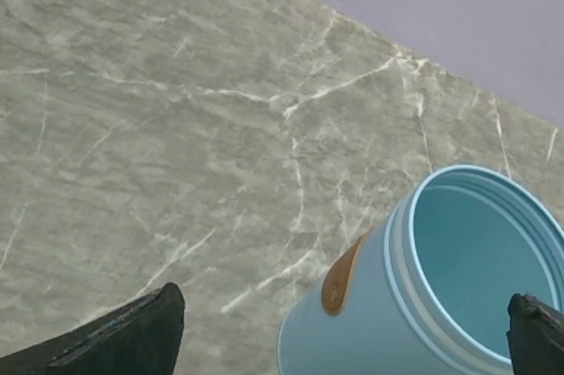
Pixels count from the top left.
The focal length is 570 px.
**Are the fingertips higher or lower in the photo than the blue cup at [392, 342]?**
Higher

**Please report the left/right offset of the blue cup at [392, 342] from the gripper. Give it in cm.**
1.7 centimeters to the right

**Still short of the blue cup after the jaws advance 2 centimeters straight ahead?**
Yes

